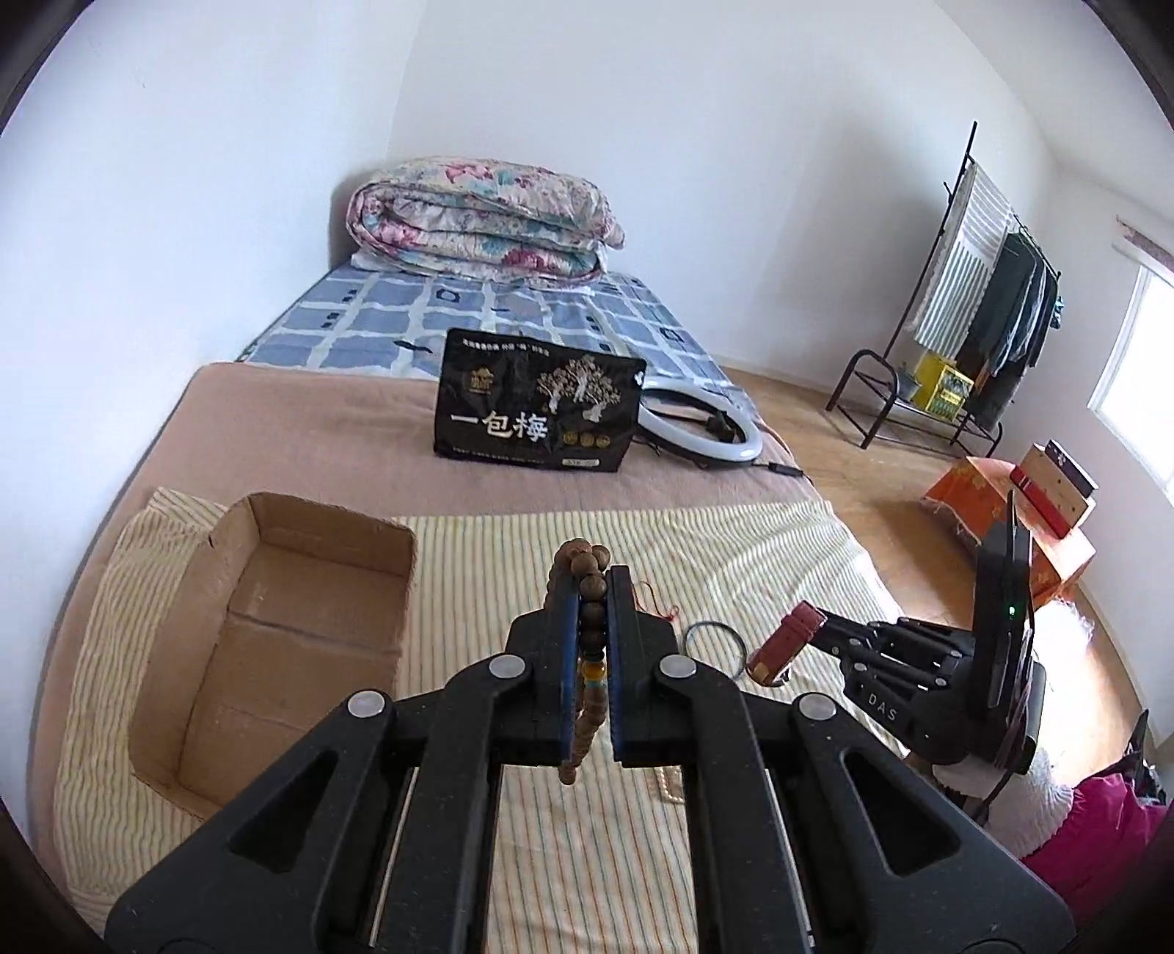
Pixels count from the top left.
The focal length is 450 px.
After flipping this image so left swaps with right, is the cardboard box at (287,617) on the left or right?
right
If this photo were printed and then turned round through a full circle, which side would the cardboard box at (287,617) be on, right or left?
left
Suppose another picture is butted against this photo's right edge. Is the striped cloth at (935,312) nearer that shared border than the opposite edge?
yes
